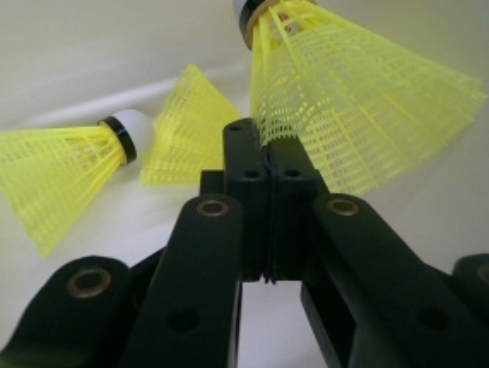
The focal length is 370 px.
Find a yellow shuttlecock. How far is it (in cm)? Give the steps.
Location: (52, 166)
Opposite edges: (5, 196), (135, 111)
Apparent size = √((135 - 5)² + (196 - 111)²) = 155 px
Physical size ≈ 7.1 cm
Distance = focal length · physical size / apparent size = 370 · 7.1 / 155 = 16.9 cm
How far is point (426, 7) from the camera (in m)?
0.261
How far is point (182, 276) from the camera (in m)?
0.061
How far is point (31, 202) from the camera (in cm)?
16.5
